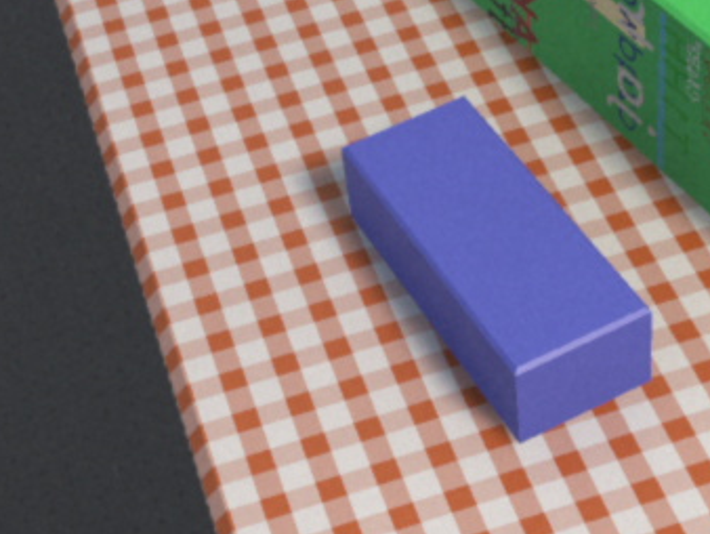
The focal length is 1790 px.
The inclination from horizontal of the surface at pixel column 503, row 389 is 90 degrees.
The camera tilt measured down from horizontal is 47 degrees.
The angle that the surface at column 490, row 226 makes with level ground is 0 degrees.
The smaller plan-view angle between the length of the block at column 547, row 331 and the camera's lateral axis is 63 degrees.
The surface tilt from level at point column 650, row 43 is 90 degrees.
